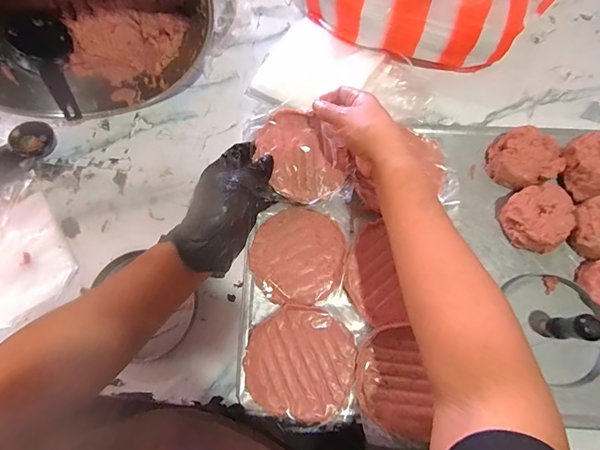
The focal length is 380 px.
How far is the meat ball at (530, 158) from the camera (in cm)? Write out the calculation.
Opposite edges: (485, 159), (564, 160)
True size ≈ 9.4 cm
Size in the image = √((564 - 485)² + (160 - 159)²) = 79 px
Depth = focal length × true size / size in the image = 380 × 9.4 / 79 = 45.2 cm
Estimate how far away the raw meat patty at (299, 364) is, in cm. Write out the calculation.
Opposite edges: (299, 305), (299, 423)
True size ≈ 12.1 cm
Size in the image = 423 - 305 = 118 px
Depth = focal length × true size / size in the image = 380 × 12.1 / 118 = 39.0 cm
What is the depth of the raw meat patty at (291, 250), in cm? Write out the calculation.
Opposite edges: (248, 255), (346, 255)
True size ≈ 11.0 cm
Size in the image = 346 - 248 = 98 px
Depth = focal length × true size / size in the image = 380 × 11.0 / 98 = 42.7 cm
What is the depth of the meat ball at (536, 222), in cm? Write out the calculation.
Opposite edges: (497, 217), (575, 217)
True size ≈ 8.8 cm
Size in the image = 575 - 497 = 78 px
Depth = focal length × true size / size in the image = 380 × 8.8 / 78 = 42.9 cm
